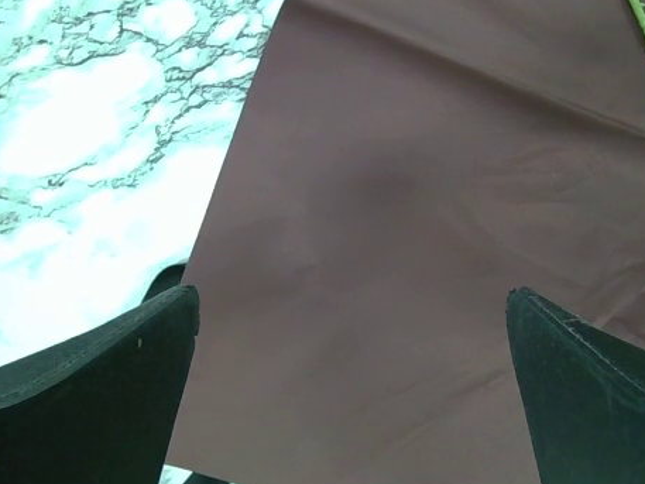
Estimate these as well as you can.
Q: Is distance camera to the surface at column 185, row 213 smaller than 22 cm? Return a boolean.
A: false
Q: How far off is the surface at column 185, row 213 from the surface at column 285, row 359 in cm? No need to be exact.
A: 10 cm
Q: distance from camera to the surface at column 175, row 109 in cm? No need to be exact.
A: 33 cm
Q: what is distance of the surface at column 285, row 359 to the camera
Use cm. No need to be exact.
A: 33 cm
